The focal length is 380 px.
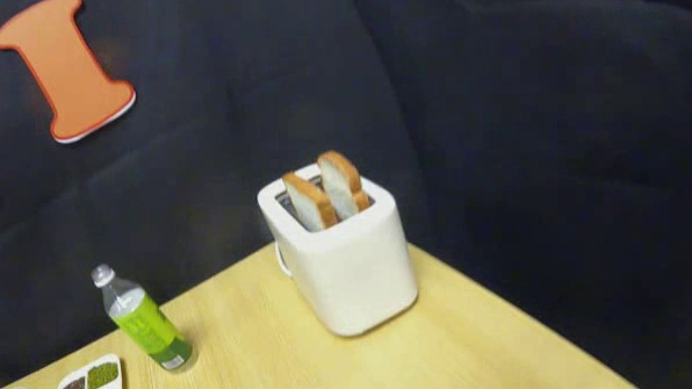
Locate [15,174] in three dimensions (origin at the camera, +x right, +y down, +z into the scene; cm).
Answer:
(-55.9, -6.3, 46.0)

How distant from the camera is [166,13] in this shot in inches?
21.41

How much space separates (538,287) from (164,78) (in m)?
0.91

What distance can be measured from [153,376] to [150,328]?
0.12 meters

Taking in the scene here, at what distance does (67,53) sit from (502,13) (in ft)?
2.42

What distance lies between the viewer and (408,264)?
0.42 m

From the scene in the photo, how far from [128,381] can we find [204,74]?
24.19 inches

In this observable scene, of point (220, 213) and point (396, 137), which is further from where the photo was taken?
point (396, 137)

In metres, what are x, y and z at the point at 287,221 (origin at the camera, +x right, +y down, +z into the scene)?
(-0.067, 0.035, 0.423)

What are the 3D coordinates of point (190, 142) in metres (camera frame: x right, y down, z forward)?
(-0.272, -0.113, 0.625)

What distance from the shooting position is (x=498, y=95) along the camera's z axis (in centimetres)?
62.5

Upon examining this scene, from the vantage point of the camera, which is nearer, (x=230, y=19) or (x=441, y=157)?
(x=230, y=19)

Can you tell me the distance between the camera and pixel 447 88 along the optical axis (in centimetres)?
69.4

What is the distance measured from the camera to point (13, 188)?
46.1 cm

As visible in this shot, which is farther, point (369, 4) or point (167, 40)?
point (369, 4)

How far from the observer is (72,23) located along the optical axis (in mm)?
458

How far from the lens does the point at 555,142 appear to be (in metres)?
0.58

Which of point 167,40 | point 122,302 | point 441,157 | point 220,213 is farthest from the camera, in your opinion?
point 441,157

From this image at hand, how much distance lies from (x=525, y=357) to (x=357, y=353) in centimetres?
20.2

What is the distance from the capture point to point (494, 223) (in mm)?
777

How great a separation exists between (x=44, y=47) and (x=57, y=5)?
0.10m

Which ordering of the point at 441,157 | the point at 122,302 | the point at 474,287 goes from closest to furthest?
the point at 122,302 → the point at 474,287 → the point at 441,157

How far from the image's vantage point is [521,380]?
311mm
